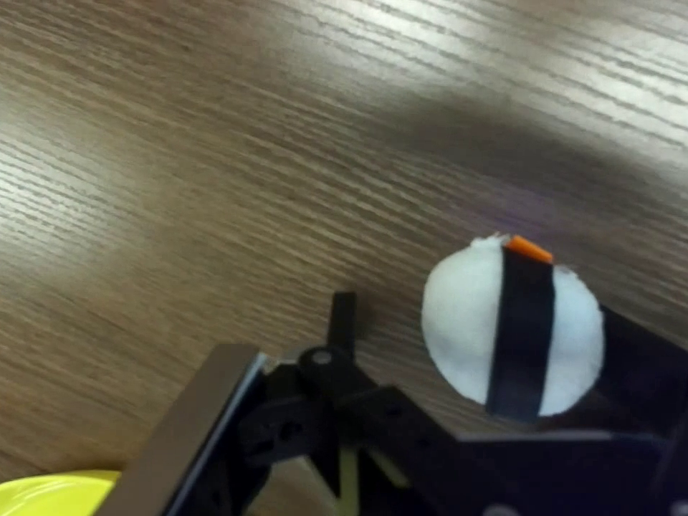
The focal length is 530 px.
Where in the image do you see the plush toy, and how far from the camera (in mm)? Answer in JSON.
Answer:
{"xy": [461, 326], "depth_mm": 145}

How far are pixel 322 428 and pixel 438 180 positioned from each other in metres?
0.10

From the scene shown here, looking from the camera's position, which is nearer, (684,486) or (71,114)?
(684,486)

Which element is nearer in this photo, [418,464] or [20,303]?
[418,464]

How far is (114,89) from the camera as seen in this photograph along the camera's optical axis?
0.19 metres

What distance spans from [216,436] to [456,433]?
0.10 metres

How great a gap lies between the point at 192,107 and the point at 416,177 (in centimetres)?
8.0

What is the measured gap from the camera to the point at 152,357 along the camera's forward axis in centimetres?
20.4

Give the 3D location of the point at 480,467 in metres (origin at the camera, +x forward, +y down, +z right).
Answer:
(0.076, 0.031, 0.020)

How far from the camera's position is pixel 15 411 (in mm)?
224

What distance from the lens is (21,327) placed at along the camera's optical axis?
0.712 ft

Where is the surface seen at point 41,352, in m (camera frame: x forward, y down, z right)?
(0.216, 0.037, -0.118)

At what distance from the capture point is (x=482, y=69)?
15.8cm

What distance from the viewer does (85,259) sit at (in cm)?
20.5

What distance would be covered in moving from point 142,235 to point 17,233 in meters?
0.05

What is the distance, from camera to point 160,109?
0.19m

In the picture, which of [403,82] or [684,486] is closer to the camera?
[684,486]

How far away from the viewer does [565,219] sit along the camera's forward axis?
158mm
